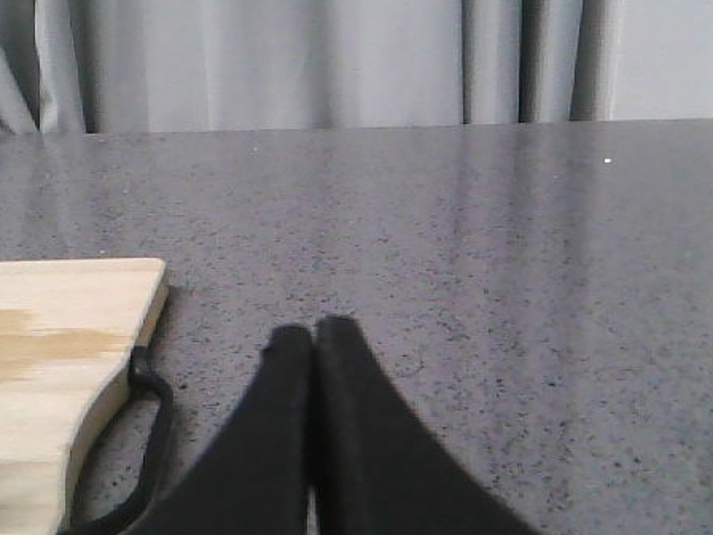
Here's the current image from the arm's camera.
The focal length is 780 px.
Query: Tell me how much farther the gripper must advance to line up with the black handle @ (159, 443). In cm, please.
Result: 12.0cm.
Query: How far is the black handle @ (159, 443) laterally from where the fingertips are in cm?
Result: Something like 5.3cm to the left.
Query: According to the camera on the gripper, do we move up or down to point at the black handle @ (159, 443)?
Result: Down, toward the black handle @ (159, 443).
